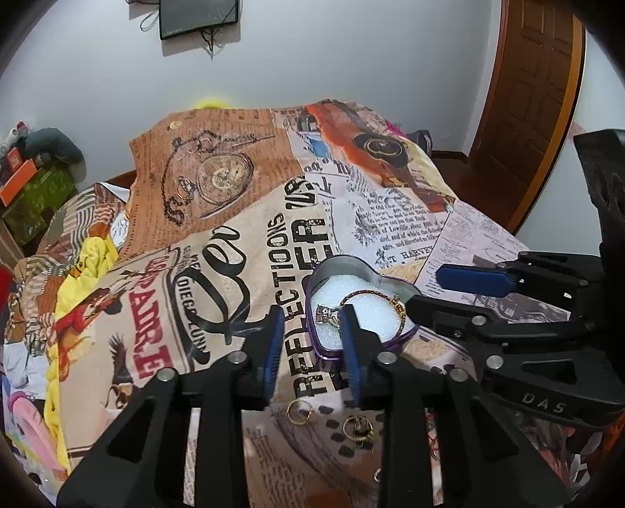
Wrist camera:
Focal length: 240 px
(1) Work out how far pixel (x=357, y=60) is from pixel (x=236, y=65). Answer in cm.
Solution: 68.9 cm
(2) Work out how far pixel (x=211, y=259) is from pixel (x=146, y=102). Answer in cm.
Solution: 128.9 cm
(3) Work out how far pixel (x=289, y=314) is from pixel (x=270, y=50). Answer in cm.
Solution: 133.3 cm
